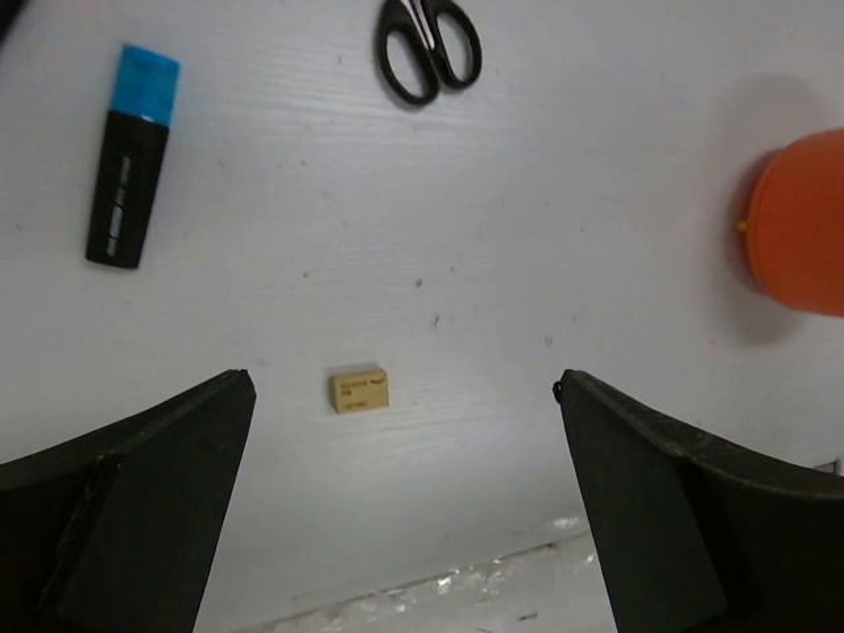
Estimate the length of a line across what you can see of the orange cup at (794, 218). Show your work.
True span ≈ 12.7 cm
Edges: (794, 143), (794, 307)
Apparent span = 307 − 143 = 164 px
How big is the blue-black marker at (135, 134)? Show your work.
True span ≈ 10.3 cm
Edges: (108, 265), (152, 53)
Apparent span = √((152 − 108)² + (265 − 53)²) = 217 px
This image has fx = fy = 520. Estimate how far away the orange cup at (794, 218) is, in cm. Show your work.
Distance = focal length × true span ÷ apparent span = 520 × 12.7 ÷ 164 = 40.3 cm
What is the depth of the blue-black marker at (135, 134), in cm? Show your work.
Distance = focal length × true span ÷ apparent span = 520 × 10.3 ÷ 217 = 24.7 cm
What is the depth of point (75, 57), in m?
0.242
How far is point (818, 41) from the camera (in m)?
0.428
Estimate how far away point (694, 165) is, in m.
0.397
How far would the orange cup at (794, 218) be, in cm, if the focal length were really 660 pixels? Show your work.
Distance = focal length × true span ÷ apparent span = 660 × 12.7 ÷ 164 = 51.1 cm
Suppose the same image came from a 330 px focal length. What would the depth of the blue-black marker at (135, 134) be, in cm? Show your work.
Distance = focal length × true span ÷ apparent span = 330 × 10.3 ÷ 217 = 15.7 cm
